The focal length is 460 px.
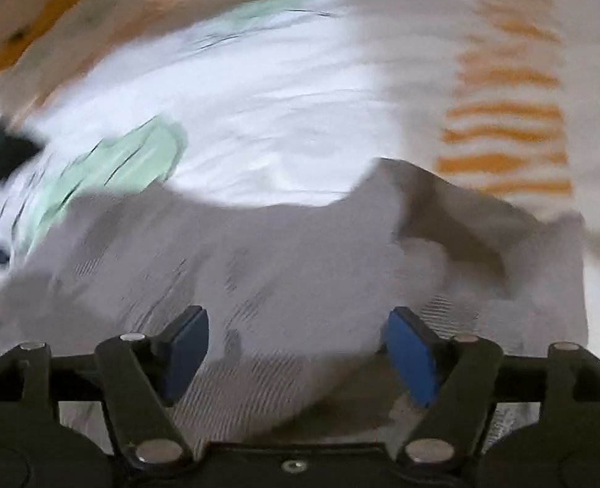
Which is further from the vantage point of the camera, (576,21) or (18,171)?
(18,171)

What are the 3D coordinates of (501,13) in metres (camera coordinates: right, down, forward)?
(0.235, -0.263, 0.448)

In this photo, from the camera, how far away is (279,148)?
0.405 m

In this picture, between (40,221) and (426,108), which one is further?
(40,221)

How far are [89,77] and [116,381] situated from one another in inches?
34.84

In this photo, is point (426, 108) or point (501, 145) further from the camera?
point (426, 108)

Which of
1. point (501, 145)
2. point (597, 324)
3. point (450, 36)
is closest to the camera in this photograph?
point (597, 324)

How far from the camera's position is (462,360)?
8.5cm

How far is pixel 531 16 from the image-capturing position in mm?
427

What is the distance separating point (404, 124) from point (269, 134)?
133mm

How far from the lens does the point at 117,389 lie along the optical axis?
0.075m

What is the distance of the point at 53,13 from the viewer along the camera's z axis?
1.083 metres

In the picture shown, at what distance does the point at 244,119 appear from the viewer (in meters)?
0.475

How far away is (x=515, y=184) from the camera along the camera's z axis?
0.906ft

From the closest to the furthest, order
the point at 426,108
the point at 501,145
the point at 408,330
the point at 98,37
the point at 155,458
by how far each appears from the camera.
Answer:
the point at 155,458
the point at 408,330
the point at 501,145
the point at 426,108
the point at 98,37

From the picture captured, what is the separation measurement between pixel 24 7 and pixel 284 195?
1.241 meters

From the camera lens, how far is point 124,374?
8.0 cm

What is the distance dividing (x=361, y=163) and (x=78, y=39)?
0.952 metres

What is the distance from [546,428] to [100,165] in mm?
573

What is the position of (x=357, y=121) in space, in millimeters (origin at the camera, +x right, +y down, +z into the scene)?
(51, -109, 396)

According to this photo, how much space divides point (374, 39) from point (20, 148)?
534mm

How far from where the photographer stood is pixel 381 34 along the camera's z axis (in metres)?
0.485

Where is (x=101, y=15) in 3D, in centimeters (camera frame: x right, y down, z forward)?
(-52.8, -59.8, 102.5)
